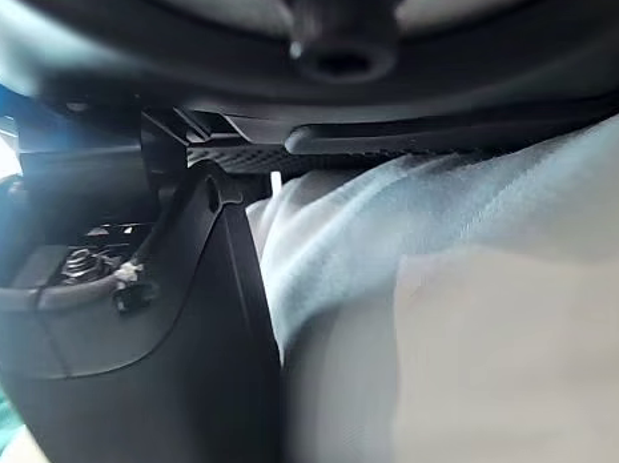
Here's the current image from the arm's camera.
sensor-to-pixel [404, 409] distance:
61 mm
depth to the white cloth at [515, 351]:
55 mm
pixel [80, 459] observed depth:
56 mm
